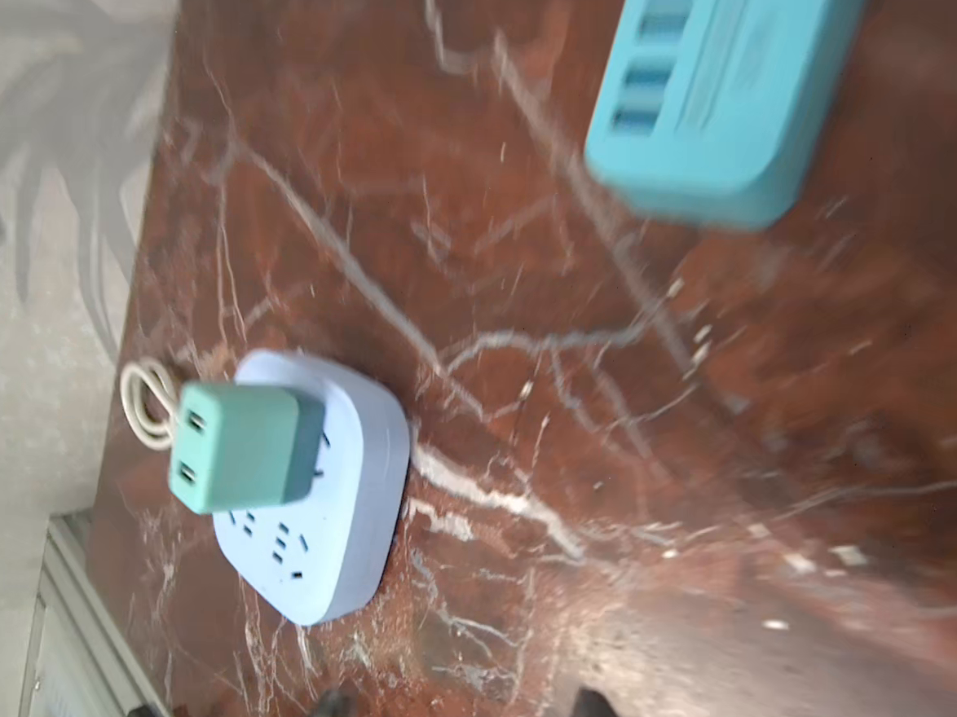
If only the gripper can be moved, which way, left or right, should it go in the camera image to line up with the white power strip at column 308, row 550?
A: left
B: right
A

Moving sideways at a steady speed, the white power strip would exit the picture slowest by heading which way, left or right?
A: right
B: left
A

From the viewpoint of someone looking back toward the camera, is the teal plug on their left or right?
A: left
B: right
B

After a horizontal flip of this frame, like a selfie preview, where would the teal plug appear: left or right?
A: right
B: left
A

